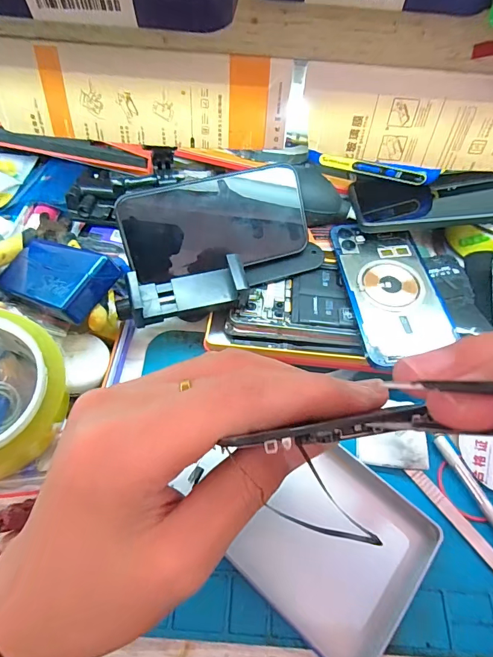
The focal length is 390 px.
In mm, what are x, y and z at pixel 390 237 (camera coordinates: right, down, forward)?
(127, -81, 348)

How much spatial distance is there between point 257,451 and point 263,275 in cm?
21.1

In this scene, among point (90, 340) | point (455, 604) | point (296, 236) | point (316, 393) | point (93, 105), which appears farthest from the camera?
point (296, 236)

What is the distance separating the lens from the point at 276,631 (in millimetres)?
222

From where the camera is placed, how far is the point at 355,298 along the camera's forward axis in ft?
1.007

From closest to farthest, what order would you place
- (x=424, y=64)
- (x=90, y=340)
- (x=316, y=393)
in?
(x=316, y=393)
(x=424, y=64)
(x=90, y=340)

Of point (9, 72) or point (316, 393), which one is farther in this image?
point (9, 72)

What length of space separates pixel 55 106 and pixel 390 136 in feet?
0.585

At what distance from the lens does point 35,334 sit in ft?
0.797

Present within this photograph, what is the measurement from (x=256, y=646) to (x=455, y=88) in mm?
309

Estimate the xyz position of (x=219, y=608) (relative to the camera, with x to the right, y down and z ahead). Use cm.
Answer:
(-1.6, 16.1, 22.6)

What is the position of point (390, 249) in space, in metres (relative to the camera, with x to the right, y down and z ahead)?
(0.122, -0.067, 0.335)

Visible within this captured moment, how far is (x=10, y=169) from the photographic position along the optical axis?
0.407 metres

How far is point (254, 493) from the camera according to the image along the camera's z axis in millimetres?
137

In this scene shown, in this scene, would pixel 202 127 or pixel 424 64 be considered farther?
pixel 202 127

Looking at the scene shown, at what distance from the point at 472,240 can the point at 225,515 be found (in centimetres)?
33.8

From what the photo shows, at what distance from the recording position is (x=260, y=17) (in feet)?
0.574

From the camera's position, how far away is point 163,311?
0.952ft

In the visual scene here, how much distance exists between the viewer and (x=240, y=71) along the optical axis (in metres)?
0.193

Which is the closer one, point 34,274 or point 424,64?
point 424,64

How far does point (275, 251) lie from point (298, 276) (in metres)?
0.029

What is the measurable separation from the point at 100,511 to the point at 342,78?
211 millimetres

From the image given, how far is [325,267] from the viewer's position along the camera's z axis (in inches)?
13.27
